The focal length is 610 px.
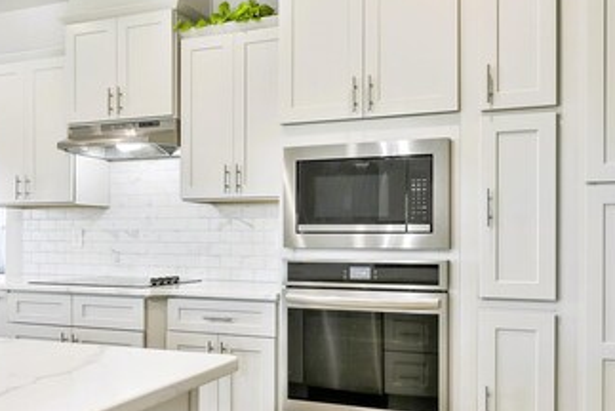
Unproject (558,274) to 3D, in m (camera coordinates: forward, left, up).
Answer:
(2.38, -1.01, -0.28)

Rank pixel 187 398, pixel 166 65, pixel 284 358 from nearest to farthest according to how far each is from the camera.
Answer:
pixel 187 398
pixel 284 358
pixel 166 65

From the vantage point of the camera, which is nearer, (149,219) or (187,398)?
(187,398)

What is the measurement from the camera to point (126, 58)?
11.7ft

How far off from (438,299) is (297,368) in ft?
2.48

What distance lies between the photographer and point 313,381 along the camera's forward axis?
278 cm

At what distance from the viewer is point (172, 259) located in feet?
12.5

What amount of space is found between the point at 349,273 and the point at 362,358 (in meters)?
0.39

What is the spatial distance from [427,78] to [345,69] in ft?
1.28

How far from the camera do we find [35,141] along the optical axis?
395cm

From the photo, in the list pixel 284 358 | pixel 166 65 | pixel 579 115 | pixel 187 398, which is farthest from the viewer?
pixel 166 65

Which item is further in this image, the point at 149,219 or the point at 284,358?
the point at 149,219

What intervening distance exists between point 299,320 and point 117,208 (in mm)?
1760

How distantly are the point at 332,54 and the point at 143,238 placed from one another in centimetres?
180

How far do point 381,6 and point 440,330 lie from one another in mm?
1451

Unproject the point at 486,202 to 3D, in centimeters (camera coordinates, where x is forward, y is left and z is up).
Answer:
(250, -75, 1)

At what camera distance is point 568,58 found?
2424 millimetres

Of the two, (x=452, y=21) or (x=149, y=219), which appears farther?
(x=149, y=219)

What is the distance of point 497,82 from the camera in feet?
8.25

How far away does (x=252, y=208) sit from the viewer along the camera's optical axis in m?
3.57

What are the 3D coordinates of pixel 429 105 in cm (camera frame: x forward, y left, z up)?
(263, -53, 43)

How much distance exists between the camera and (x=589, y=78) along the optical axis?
92.7 inches

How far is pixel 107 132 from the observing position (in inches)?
140
